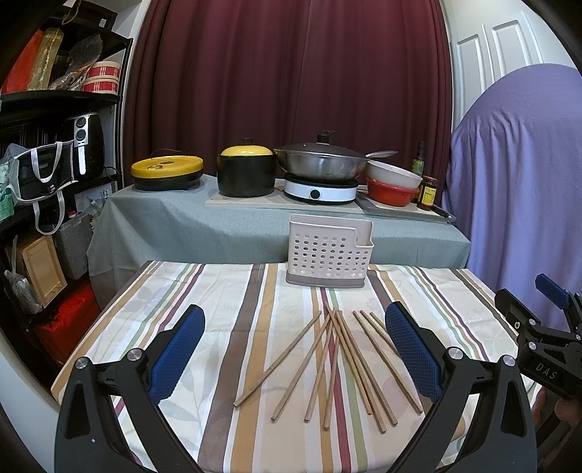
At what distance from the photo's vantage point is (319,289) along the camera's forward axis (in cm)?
49.3

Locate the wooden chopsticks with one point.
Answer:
(333, 372)

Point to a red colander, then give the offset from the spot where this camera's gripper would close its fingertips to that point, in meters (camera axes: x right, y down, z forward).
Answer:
[391, 189], offset (0.335, -0.226, 0.565)

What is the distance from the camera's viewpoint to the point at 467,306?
42.4 cm

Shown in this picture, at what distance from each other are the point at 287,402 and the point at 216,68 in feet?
4.280

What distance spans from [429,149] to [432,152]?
0.020 meters

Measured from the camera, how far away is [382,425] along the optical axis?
20.2 centimetres

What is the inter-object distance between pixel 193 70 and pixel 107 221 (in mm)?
855

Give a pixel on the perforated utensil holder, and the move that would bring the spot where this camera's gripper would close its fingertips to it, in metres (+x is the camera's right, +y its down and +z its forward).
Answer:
(329, 257), offset (0.077, -0.008, 0.344)

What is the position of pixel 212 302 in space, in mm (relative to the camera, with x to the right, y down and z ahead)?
(-164, 117, 421)

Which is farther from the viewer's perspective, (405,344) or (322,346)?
(322,346)

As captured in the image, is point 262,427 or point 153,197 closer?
point 262,427

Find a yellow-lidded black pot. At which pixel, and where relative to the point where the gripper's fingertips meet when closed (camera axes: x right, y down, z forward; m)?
[246,169], offset (-0.155, -0.282, 0.556)

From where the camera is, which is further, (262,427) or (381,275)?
(381,275)

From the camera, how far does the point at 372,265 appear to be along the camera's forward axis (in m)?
0.638

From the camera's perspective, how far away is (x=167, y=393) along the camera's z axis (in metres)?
0.063

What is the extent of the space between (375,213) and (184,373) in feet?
2.232

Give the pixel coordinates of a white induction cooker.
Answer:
[319, 189]

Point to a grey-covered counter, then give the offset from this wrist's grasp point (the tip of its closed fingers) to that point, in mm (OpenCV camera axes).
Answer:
[182, 222], offset (-341, -104, 487)

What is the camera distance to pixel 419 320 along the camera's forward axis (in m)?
0.398

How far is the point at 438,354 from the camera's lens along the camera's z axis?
66 mm

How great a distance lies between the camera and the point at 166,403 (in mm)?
206

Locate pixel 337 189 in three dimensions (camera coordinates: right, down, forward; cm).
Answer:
(13.6, -17.1, 66.5)
